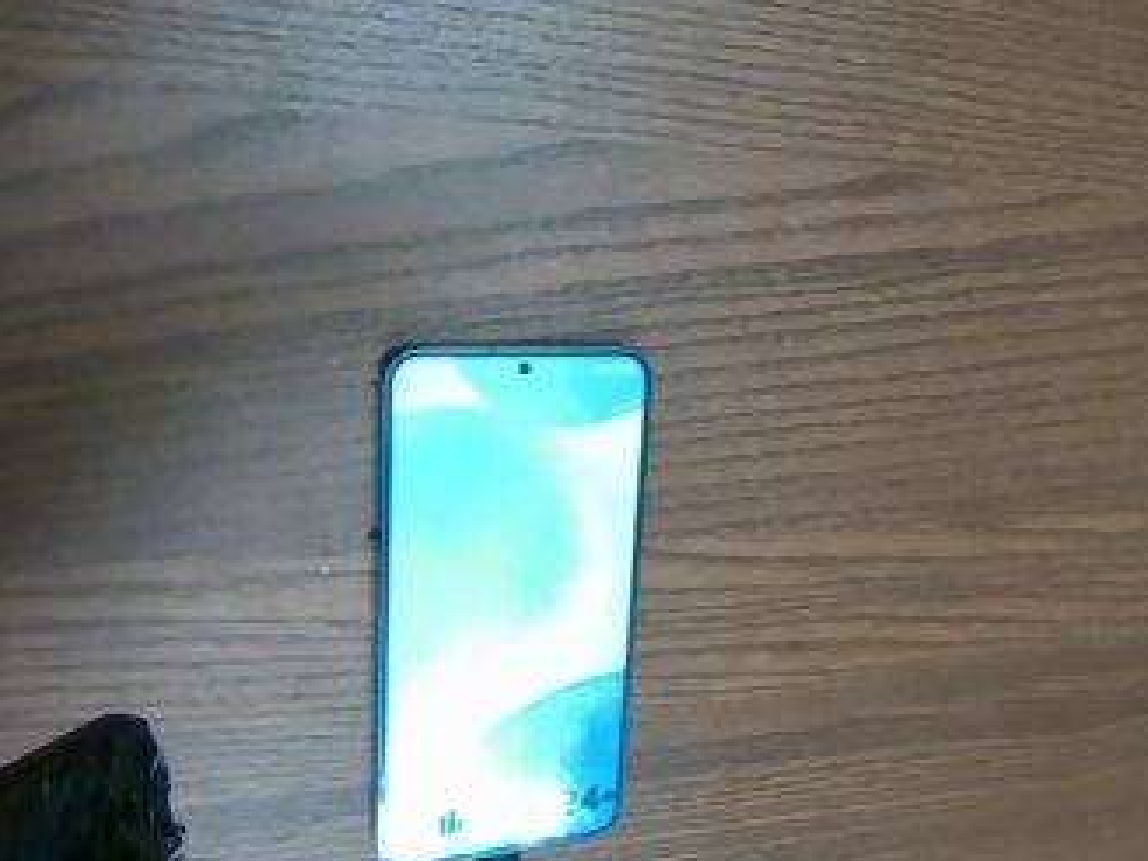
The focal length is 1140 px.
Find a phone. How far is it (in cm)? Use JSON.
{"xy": [509, 418], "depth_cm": 31.8}
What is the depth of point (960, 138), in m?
0.368
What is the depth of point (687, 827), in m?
0.387
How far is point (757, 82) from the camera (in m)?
0.335
